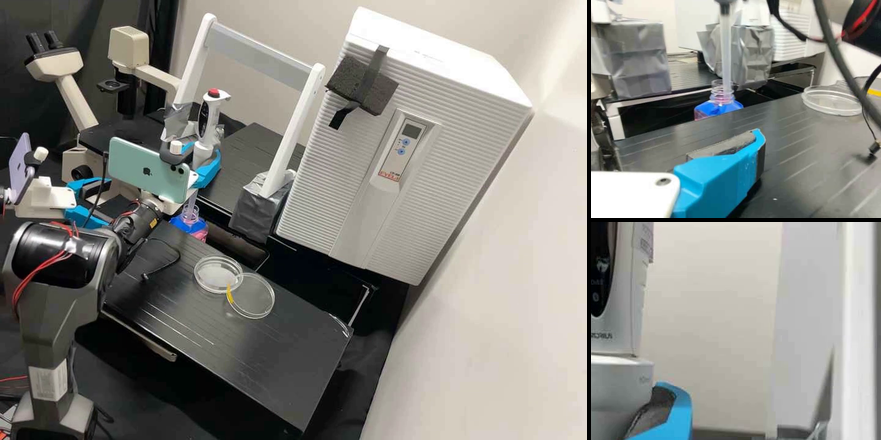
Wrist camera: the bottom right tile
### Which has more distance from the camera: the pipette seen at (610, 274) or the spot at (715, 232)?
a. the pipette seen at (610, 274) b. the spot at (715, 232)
b

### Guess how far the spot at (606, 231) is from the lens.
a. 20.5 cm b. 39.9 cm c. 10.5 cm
c

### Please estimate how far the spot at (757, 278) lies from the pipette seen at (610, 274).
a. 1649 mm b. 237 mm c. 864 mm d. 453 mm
c

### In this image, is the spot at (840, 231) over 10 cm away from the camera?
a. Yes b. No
a

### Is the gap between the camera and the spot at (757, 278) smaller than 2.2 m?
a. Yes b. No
a

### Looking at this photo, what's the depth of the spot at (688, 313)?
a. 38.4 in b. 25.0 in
a

